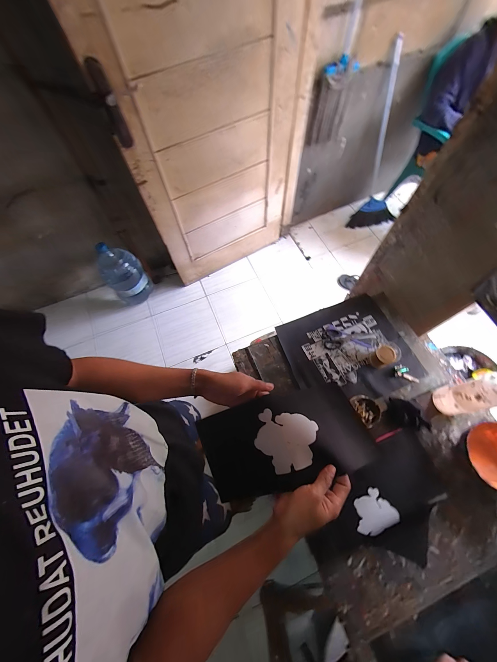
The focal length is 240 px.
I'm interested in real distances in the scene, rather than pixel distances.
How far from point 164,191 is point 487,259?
1.200 meters

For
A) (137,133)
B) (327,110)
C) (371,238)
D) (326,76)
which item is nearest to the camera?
(137,133)

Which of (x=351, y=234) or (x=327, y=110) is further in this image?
(x=351, y=234)

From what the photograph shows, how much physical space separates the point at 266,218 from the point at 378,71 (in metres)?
0.849

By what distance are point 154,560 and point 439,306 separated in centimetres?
100.4

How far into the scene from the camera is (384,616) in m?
0.585

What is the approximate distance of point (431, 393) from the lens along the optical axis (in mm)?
794

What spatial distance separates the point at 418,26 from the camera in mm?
1100

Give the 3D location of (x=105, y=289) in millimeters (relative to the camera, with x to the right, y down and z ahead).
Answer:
(-998, -288, 1697)

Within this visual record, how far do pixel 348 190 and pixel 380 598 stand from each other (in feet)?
7.046

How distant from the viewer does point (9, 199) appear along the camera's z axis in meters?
1.083

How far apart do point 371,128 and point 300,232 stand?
27.69 inches

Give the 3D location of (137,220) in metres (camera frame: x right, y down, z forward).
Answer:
(-0.570, -0.568, 1.245)

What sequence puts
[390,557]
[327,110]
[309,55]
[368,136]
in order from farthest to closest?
[368,136], [327,110], [309,55], [390,557]

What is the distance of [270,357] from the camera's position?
34.17 inches

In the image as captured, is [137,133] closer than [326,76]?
Yes

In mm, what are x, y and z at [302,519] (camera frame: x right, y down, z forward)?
(79, 274, 353)

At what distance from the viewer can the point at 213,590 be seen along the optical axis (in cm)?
32.1

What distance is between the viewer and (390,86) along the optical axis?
1267 mm

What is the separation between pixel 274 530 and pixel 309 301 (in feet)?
5.165

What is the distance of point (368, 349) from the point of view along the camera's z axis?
33.64 inches

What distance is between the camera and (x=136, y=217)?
1.227 meters

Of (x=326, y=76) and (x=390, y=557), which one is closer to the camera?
(x=390, y=557)
